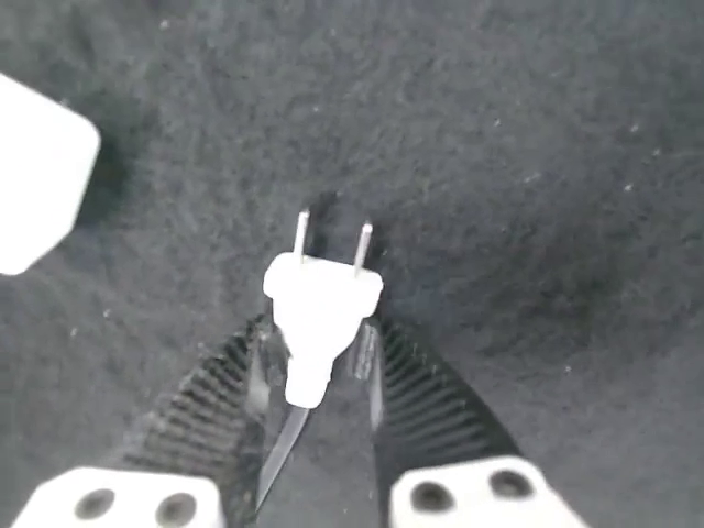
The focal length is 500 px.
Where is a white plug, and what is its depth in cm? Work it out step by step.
Position in the image: (323, 297)
Opposite edges: (265, 275), (358, 330)
Apparent size = sqrt((358 - 265)^2 + (330 - 275)^2) = 108 px
Real size ≈ 2.4 cm
Depth = focal length * real size / apparent size = 500 * 2.4 / 108 = 11.1 cm
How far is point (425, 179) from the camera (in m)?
0.102
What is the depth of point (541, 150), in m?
0.098
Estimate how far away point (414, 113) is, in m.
0.095
